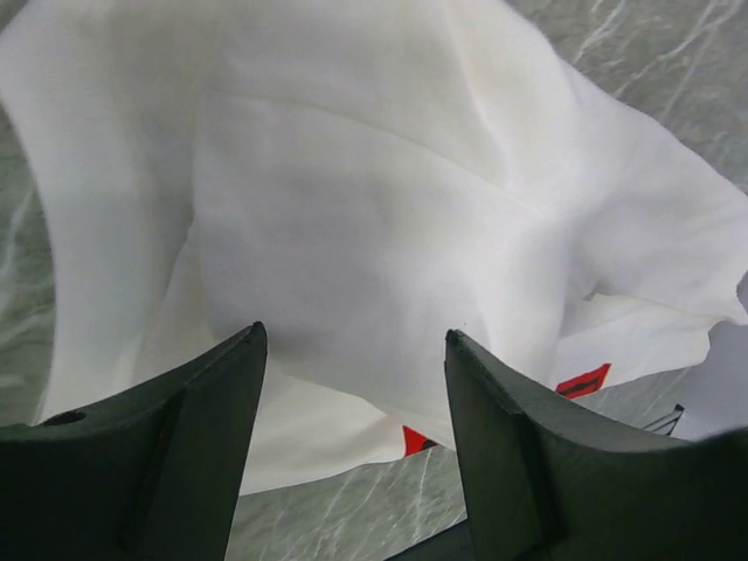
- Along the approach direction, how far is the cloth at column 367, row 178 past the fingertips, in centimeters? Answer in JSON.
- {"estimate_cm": 6.9}
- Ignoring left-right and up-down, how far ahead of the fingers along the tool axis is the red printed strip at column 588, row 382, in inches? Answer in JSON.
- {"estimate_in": 4.2}
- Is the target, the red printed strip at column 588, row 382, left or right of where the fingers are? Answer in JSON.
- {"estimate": "right"}
